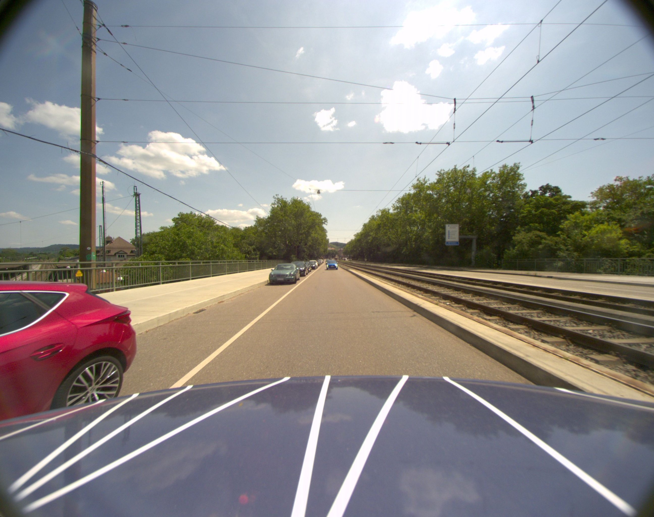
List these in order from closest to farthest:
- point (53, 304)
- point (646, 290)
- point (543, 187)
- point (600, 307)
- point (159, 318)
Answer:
point (53, 304), point (159, 318), point (600, 307), point (646, 290), point (543, 187)

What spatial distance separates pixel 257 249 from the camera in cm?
4801

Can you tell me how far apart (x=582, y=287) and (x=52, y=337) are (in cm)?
1856

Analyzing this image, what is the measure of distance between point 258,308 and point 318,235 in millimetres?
48577

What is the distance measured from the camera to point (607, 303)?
6830mm

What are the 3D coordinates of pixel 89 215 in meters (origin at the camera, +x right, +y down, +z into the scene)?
(-9.19, -1.76, 8.86)

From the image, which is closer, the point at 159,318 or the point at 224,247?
the point at 159,318

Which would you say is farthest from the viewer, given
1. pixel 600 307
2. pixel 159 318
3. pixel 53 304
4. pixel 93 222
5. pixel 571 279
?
pixel 571 279

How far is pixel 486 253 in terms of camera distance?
31097 mm

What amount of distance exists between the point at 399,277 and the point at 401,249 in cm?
5340

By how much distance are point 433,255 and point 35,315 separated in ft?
169

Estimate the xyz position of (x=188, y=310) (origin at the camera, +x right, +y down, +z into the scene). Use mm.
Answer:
(-4258, 1509, 6990)

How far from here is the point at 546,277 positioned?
17.3m

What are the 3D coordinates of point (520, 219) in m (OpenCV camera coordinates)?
(27.99, -6.08, 33.41)

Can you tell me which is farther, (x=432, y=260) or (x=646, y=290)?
(x=432, y=260)

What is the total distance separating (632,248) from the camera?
19.0 meters

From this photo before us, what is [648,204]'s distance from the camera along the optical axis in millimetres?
19678

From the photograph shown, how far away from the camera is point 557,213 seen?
971 inches

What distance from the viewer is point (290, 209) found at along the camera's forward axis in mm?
51768

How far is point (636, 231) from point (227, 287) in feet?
115

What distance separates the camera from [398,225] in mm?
67699

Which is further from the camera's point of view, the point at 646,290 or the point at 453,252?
the point at 453,252

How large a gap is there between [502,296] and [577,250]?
20603 mm
